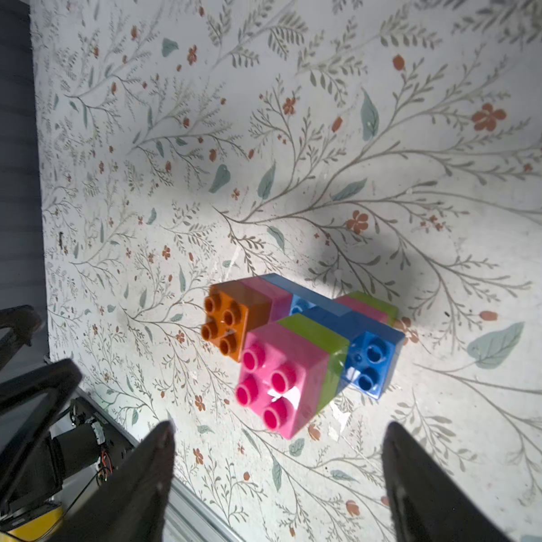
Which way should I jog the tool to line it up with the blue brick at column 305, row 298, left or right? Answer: right
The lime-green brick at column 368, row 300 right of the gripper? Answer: yes
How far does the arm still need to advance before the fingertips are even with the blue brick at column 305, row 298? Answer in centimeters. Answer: 9.0 centimeters
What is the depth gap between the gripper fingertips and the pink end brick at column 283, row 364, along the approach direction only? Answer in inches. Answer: 1.1 inches
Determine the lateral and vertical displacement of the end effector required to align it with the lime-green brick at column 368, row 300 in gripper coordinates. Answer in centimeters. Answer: 5.7 centimeters right / 2.3 centimeters down
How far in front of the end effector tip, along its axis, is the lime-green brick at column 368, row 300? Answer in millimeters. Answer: 111 millimeters
